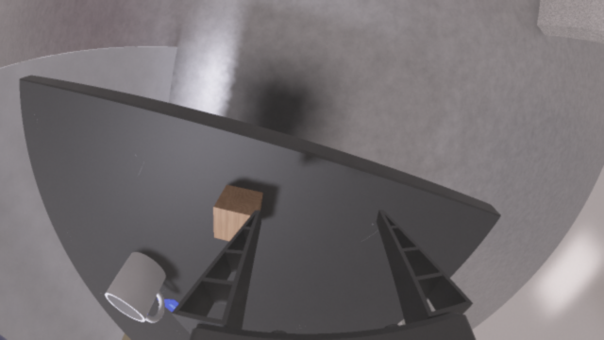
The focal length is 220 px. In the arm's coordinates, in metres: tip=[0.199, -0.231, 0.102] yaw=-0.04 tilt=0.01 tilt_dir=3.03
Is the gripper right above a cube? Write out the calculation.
Cube: pixel (234, 210)
Where the gripper would land: (317, 174)
Error right in the image ≈ -0.064 m
Error up in the image ≈ -0.016 m
Image right, in the arm's axes = (cos(yaw), sin(yaw)) = (cos(-0.04), sin(-0.04)) = (0.999, -0.040)
Image up, in the arm's axes = (-sin(yaw), cos(yaw)) = (0.040, 0.999)
Move = error right × image right + error up × image up = -0.064 × (0.999, -0.040) + (-0.016) × (0.040, 0.999) = (-0.065, -0.013) m
Goal = tip + move = (0.199, -0.231) + (-0.065, -0.013) = (0.134, -0.244) m
Length of the move = √((-0.065)² + (-0.013)²) = 0.066 m
Lined up (within 0.02 m)? 0.066 ≥ 0.02, so no
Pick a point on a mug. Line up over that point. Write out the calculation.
Mug: pixel (138, 288)
Where the gripper would land: (317, 174)
Error right in the image ≈ -0.225 m
Error up in the image ≈ -0.145 m
Image right, in the arm's axes = (cos(yaw), sin(yaw)) = (cos(-0.04), sin(-0.04)) = (0.999, -0.040)
Image up, in the arm's axes = (-sin(yaw), cos(yaw)) = (0.040, 0.999)
Move = error right × image right + error up × image up = -0.225 × (0.999, -0.040) + (-0.145) × (0.040, 0.999) = (-0.231, -0.136) m
Goal = tip + move = (0.199, -0.231) + (-0.231, -0.136) = (-0.032, -0.367) m
Length of the move = √((-0.231)² + (-0.136)²) = 0.268 m
Lined up to begin with (within 0.02 m)? 0.268 ≥ 0.02, so no
